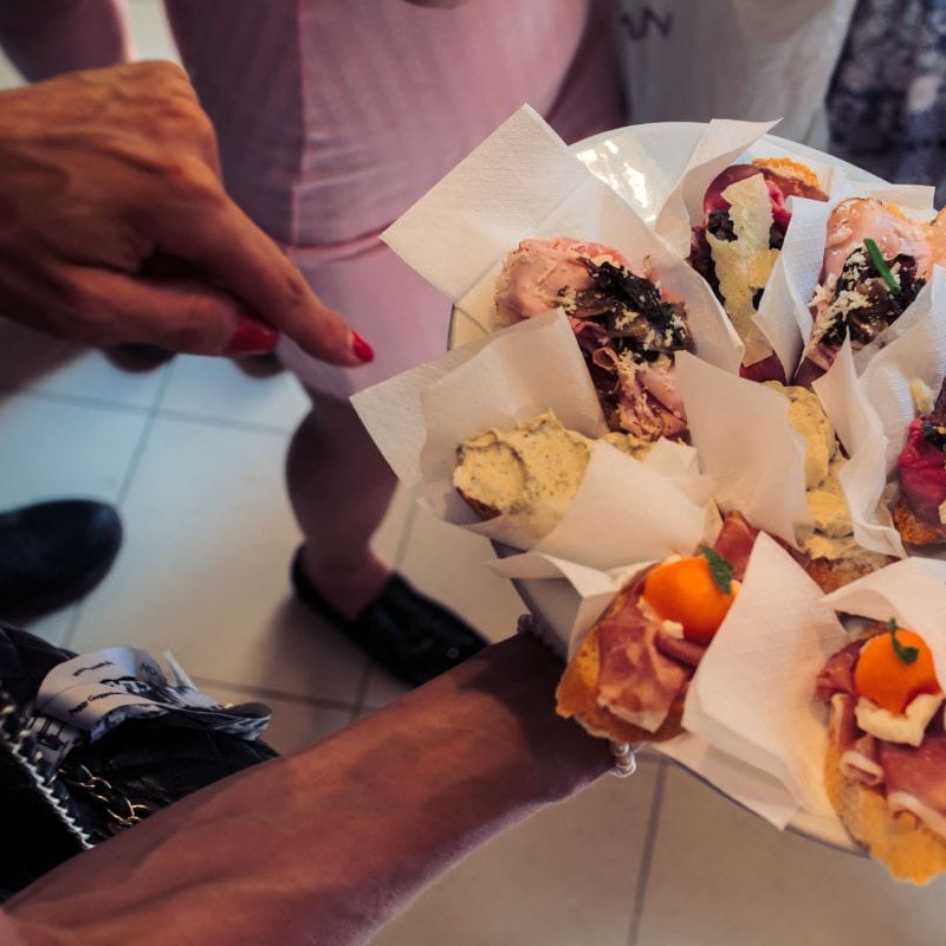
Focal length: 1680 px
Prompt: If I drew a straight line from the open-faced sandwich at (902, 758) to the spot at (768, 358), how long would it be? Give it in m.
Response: 0.187

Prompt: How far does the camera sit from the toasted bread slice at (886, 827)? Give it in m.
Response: 0.626

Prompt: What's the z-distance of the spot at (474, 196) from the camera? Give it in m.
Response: 0.735

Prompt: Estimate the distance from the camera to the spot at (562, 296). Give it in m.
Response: 0.700

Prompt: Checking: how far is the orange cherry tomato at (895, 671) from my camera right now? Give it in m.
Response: 0.629

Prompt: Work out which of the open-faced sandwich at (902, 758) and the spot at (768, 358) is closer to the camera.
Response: open-faced sandwich at (902, 758)

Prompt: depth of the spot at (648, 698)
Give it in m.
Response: 0.640

